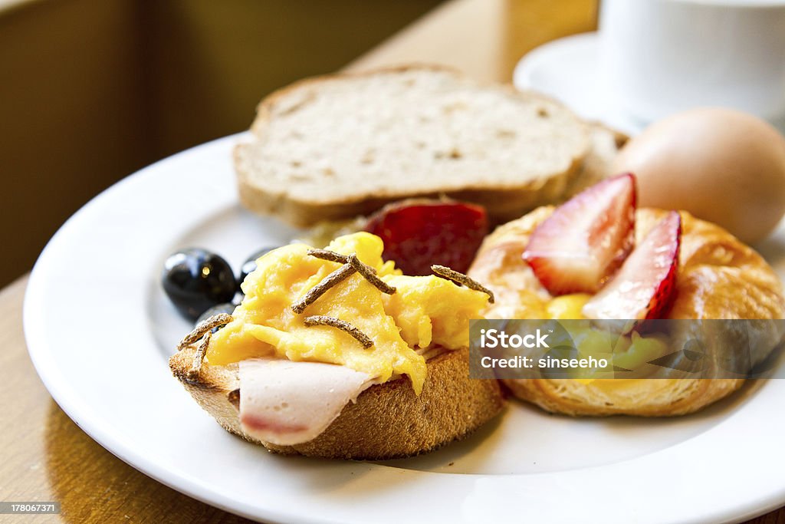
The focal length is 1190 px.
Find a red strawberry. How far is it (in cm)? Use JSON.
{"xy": [585, 237], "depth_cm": 34.1}
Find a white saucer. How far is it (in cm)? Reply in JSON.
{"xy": [574, 79], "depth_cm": 51.7}
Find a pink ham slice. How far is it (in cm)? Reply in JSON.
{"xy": [294, 397], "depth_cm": 28.1}
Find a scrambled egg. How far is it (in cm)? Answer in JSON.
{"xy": [353, 305], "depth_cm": 29.6}
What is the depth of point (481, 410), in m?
0.320
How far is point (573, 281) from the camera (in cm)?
33.6
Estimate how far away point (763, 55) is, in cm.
43.6
